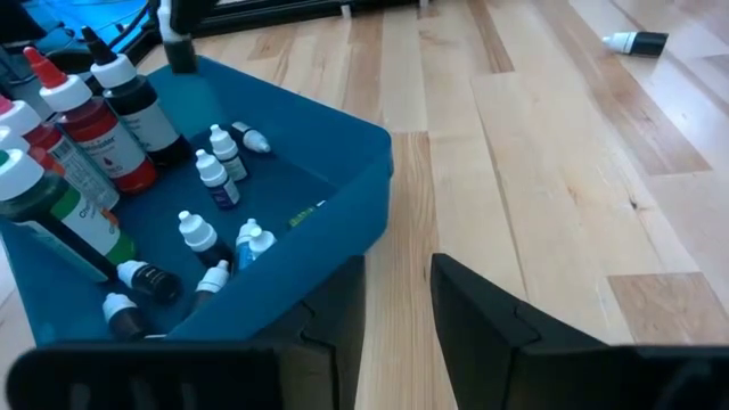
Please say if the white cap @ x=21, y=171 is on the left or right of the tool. left
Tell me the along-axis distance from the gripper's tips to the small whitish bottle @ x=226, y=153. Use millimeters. 188 mm
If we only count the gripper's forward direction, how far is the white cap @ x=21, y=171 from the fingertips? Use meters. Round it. 0.10 m
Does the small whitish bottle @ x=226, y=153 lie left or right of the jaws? left
